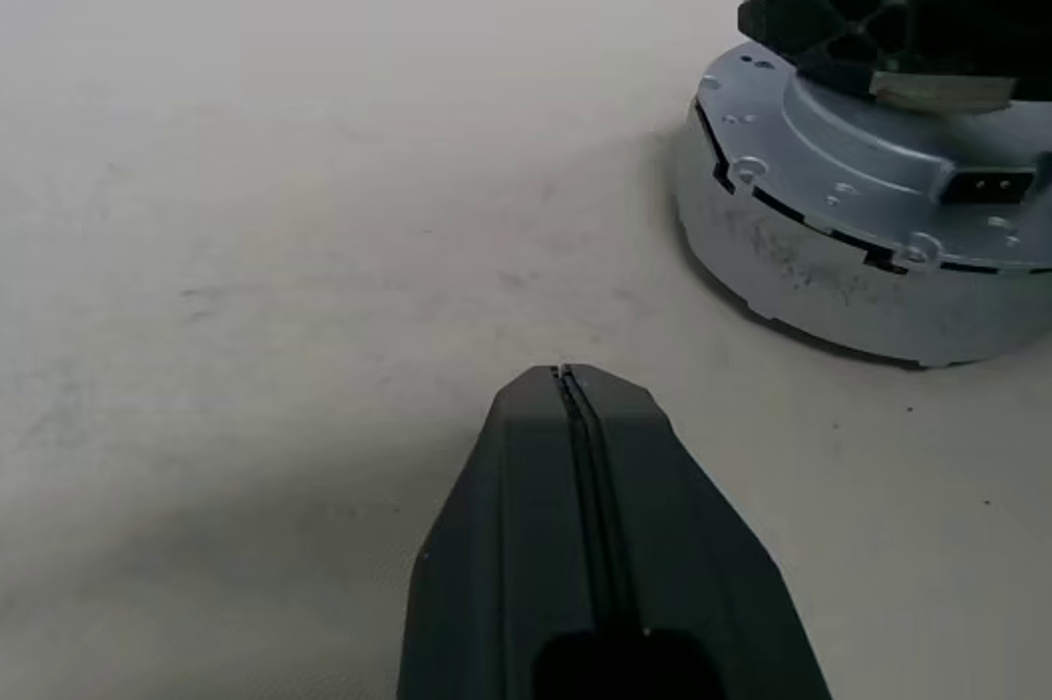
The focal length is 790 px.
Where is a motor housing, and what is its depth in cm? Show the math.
Location: (891, 233)
Edges: (871, 353), (916, 112)
Size in the image = √((916 - 871)² + (353 - 112)²) = 245 px
Physical size ≈ 4.9 cm
Depth = focal length × physical size / size in the image = 790 × 4.9 / 245 = 15.8 cm
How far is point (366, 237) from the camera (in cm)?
17.8
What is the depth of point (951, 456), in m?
0.14
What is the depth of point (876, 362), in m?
0.16
